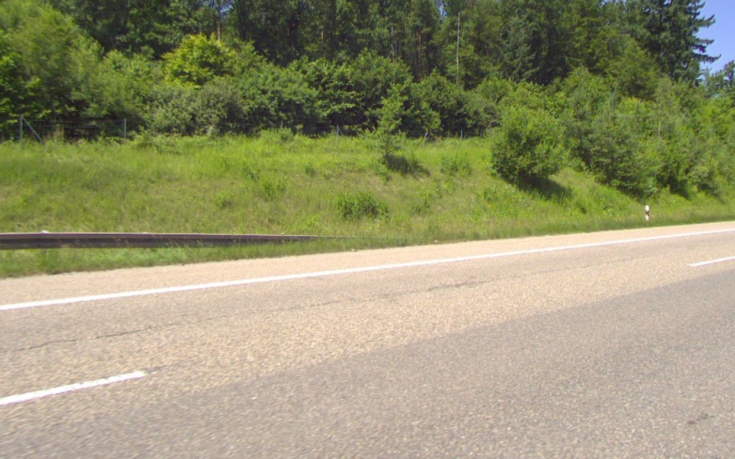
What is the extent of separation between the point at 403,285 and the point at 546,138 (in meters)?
23.3

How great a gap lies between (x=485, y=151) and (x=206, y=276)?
81.9 feet

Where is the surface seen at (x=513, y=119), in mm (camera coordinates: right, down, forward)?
(7433, -5399, 29946)

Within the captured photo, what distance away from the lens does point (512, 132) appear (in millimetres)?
30513

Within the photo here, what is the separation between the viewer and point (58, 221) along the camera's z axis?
1474 centimetres

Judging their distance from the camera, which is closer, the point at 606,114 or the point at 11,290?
the point at 11,290

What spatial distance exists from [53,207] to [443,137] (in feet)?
90.6

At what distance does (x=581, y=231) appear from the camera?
22971mm

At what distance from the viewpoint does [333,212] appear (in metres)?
20.0

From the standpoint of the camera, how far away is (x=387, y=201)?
22.5 metres

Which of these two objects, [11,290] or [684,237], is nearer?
[11,290]

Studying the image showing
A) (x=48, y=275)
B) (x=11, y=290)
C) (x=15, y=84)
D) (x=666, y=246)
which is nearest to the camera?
(x=11, y=290)

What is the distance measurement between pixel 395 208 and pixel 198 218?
7778 mm

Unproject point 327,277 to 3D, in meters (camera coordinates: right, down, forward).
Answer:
(-0.70, 0.80, 10.37)

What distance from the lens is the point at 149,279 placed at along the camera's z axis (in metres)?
10.0

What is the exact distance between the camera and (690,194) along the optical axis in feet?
139

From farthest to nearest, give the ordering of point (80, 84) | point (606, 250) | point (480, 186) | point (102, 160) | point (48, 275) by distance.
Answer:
point (480, 186) > point (80, 84) > point (102, 160) > point (606, 250) > point (48, 275)

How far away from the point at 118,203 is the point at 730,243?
17650 mm

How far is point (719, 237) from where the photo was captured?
64.7 ft

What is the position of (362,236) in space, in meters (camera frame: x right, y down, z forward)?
(-0.14, 0.16, 16.02)

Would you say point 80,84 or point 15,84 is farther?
point 80,84

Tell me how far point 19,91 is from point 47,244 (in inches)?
560

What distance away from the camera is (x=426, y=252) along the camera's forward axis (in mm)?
14851
